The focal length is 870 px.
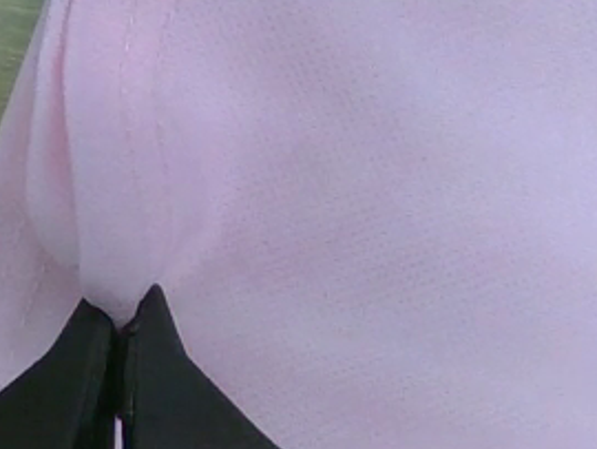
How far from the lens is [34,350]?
164mm

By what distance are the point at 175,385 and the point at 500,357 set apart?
0.308 ft

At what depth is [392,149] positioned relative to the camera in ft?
0.525

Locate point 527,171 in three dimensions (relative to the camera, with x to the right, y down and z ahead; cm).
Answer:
(4.1, -1.0, 16.5)

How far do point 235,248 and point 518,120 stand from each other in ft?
0.183

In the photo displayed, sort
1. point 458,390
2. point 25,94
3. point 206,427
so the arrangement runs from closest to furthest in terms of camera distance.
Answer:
1. point 206,427
2. point 25,94
3. point 458,390

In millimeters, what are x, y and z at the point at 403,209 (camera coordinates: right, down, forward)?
(19, -3, 163)

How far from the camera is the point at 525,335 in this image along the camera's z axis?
17.4 cm

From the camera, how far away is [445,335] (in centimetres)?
17.1

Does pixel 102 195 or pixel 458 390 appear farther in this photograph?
pixel 458 390

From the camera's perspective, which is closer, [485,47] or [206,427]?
[206,427]

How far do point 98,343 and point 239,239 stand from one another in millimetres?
54

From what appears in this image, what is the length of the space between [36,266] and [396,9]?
0.081 metres

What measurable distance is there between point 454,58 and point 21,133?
0.258 ft

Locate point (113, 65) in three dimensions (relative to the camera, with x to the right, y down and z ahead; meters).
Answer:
(-0.032, -0.028, 0.148)

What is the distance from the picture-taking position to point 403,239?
16.5cm

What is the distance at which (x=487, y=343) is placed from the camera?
173mm

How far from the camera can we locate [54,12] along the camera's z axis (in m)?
0.145

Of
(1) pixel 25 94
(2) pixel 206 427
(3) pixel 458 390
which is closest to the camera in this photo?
(2) pixel 206 427

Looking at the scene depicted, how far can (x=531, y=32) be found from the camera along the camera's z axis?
0.159 m

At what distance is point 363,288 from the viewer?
166 mm

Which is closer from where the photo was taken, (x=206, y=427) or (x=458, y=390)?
(x=206, y=427)

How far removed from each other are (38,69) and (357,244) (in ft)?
0.217
